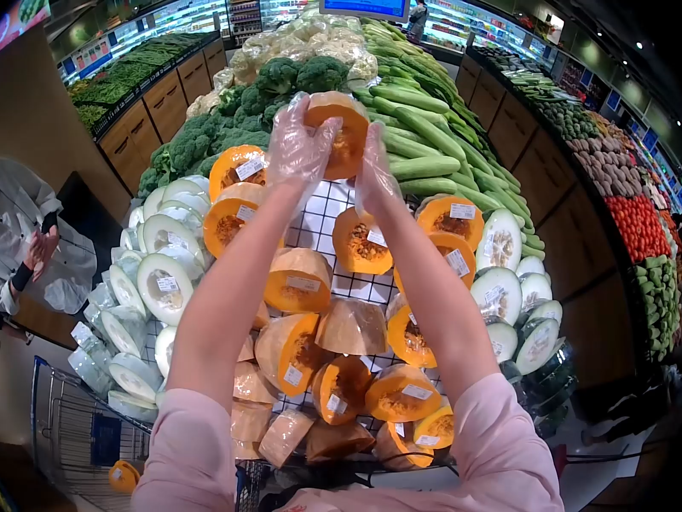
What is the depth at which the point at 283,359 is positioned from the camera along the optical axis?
1.377 ft

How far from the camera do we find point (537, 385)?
539 mm

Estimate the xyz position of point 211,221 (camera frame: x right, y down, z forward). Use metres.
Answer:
(-0.242, -0.067, 0.445)

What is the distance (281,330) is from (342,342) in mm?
110

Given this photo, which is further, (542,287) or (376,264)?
(542,287)

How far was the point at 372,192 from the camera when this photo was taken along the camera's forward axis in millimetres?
380

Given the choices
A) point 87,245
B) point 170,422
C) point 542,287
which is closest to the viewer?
point 170,422

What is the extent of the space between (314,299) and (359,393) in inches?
9.94

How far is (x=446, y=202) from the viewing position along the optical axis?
50.7 centimetres

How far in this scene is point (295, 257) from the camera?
46.9cm

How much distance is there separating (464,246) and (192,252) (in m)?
0.56

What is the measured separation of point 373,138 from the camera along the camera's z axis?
380mm

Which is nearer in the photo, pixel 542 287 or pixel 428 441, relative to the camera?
pixel 428 441

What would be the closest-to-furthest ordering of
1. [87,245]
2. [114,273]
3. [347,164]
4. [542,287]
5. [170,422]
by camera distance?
[170,422] → [347,164] → [114,273] → [542,287] → [87,245]

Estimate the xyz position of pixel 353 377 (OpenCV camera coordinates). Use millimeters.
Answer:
(32, 267, 533)

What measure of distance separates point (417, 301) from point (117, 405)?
0.73 meters

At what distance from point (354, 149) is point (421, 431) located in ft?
2.01

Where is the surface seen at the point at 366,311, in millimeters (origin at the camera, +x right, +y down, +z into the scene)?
(48, 100, 471)

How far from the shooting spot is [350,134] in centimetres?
41.1

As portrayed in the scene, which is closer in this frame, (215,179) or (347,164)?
(347,164)

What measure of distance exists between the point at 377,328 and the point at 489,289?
28.9cm

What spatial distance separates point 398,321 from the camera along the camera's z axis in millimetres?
504

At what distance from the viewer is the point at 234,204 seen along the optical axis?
1.425 ft
